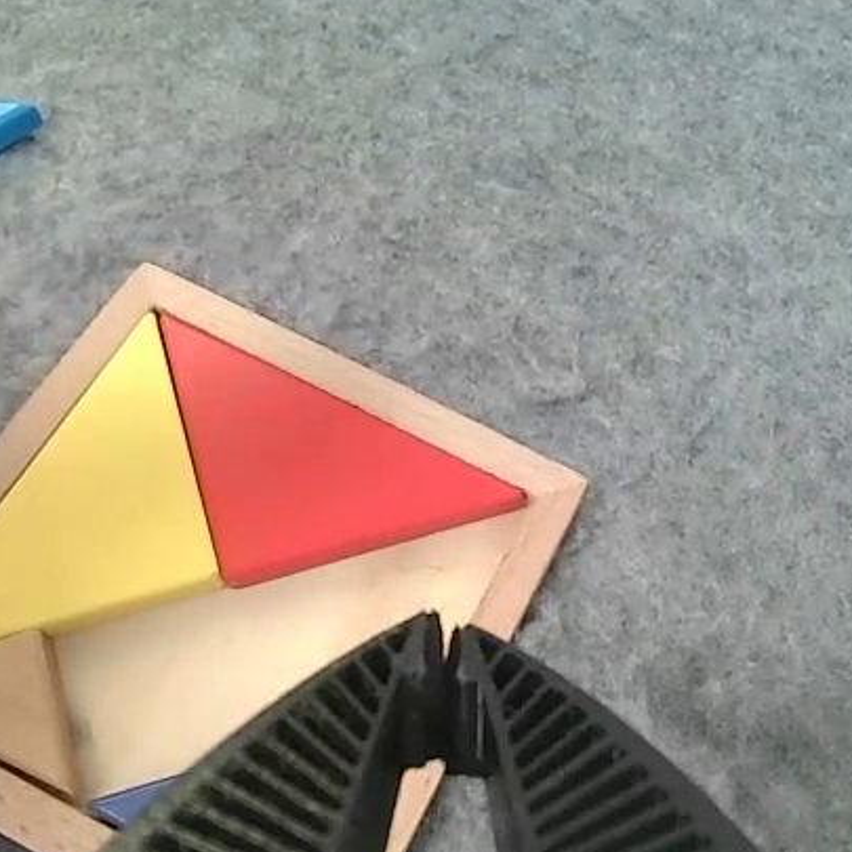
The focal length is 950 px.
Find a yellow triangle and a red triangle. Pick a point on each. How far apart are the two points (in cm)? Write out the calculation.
Yellow triangle: pixel (97, 537), depth ≈ 20.4 cm
Red triangle: pixel (308, 480), depth ≈ 21.2 cm
Offset across the image ≈ 4.5 cm
Depth offset = 21.2 - 20.4 = 0.8 cm
Total distance = sqrt(offset across the image^2 + depth offset^2) = sqrt(4.5^2 + 0.8^2) = 4.6 cm
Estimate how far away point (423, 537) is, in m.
0.217
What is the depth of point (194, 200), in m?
0.248
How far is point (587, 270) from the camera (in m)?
0.252
